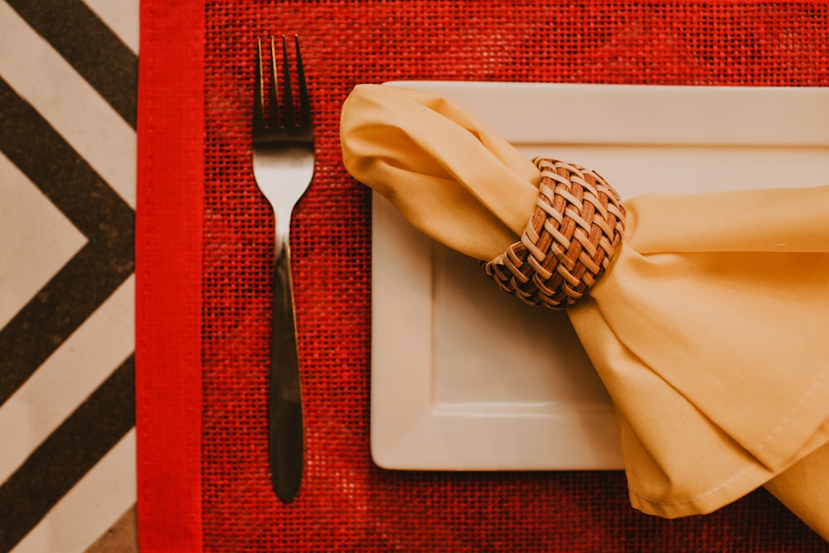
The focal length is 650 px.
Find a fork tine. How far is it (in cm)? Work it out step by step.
Location: (258, 92)
Opposite edges: (258, 133), (259, 40)
Size in the image = sqrt((259 - 258)**2 + (133 - 40)**2) = 93 px
True size ~ 4.1 cm
Distance = focal length * true size / size in the image = 650 * 4.1 / 93 = 28.7 cm
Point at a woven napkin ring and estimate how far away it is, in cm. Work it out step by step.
Location: (563, 239)
Opposite edges: (526, 302), (598, 174)
Size in the image = sqrt((598 - 526)**2 + (302 - 174)**2) = 147 px
True size ~ 5.3 cm
Distance = focal length * true size / size in the image = 650 * 5.3 / 147 = 23.4 cm
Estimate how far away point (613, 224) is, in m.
0.240
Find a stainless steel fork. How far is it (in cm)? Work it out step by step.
Location: (283, 195)
Opposite edges: (283, 36), (286, 500)
Size in the image = sqrt((286 - 283)**2 + (500 - 36)**2) = 464 px
True size ~ 20.4 cm
Distance = focal length * true size / size in the image = 650 * 20.4 / 464 = 28.6 cm
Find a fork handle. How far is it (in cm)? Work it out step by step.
Location: (285, 386)
Opposite edges: (283, 242), (288, 501)
Size in the image = sqrt((288 - 283)**2 + (501 - 242)**2) = 259 px
True size ~ 11.4 cm
Distance = focal length * true size / size in the image = 650 * 11.4 / 259 = 28.6 cm
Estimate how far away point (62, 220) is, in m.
0.300
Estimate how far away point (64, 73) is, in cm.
30.0
